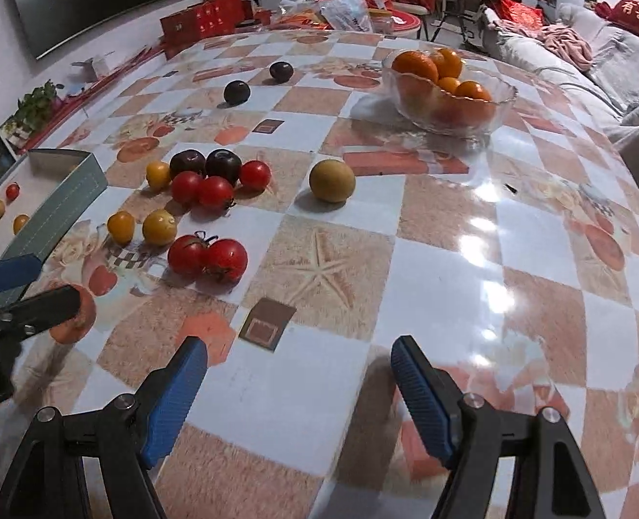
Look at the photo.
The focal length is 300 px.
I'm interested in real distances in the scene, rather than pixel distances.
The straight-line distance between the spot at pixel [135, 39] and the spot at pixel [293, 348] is 2.73 meters.
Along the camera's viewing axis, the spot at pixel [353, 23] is 0.67 meters out.
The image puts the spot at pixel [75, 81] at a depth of 1.23 meters.
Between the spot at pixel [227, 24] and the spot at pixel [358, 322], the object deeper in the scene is the spot at pixel [227, 24].
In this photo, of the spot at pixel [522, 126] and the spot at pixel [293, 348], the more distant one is the spot at pixel [522, 126].
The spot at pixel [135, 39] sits 1.56 meters from the camera.
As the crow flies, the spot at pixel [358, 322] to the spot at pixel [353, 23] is 0.91 meters.
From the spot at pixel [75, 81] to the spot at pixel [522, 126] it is 2.37 meters.
